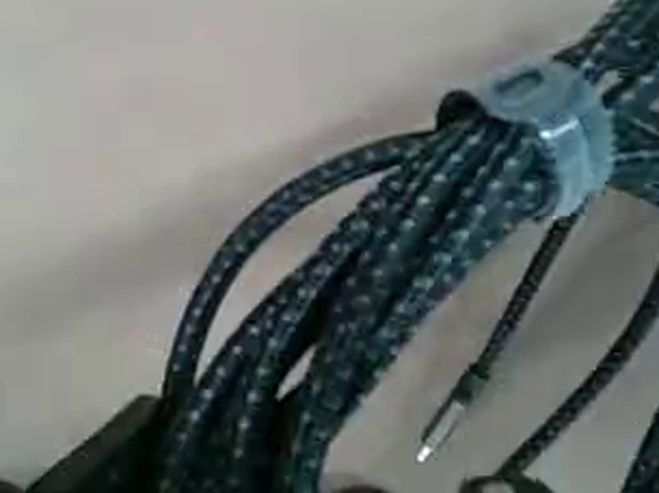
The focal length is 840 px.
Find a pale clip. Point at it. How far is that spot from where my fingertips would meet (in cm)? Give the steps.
Where the fingertips would meet: at (184, 431), depth ~ 15.6 cm
Pale clip: at (582, 139), depth ~ 11.1 cm
Ahead = object depth - fingertip depth = 11.1 - 15.6 = -4.5 cm
Right of the fingertips ~ 5.5 cm
Down from the fingertips ~ -5.3 cm
Distance = sqrt(ahead**2 + right**2 + down**2) = sqrt((-4.5)**2 + 5.5**2 + (-5.3)**2) = 8.9 cm
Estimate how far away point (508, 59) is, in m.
0.28
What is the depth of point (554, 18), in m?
0.28
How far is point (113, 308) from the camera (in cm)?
28.6
